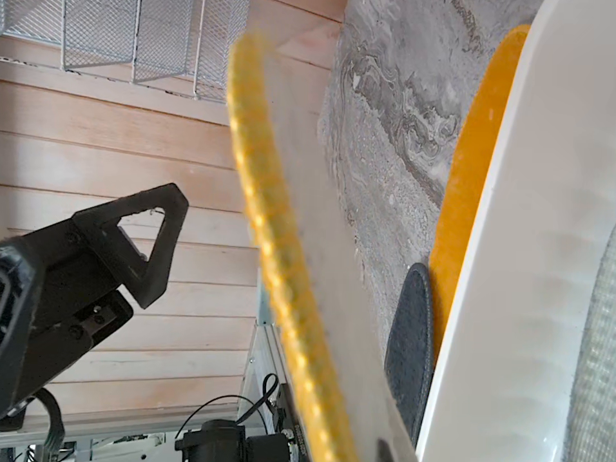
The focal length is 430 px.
the surface at (x=528, y=451) distance from viewpoint: 23 centimetres
camera depth of the surface at (x=551, y=415): 22 centimetres
depth to the surface at (x=261, y=450): 56 centimetres
the surface at (x=442, y=70) to the surface at (x=528, y=451) straight line: 28 centimetres
depth diff the surface at (x=53, y=154) - the surface at (x=270, y=457): 12 centimetres
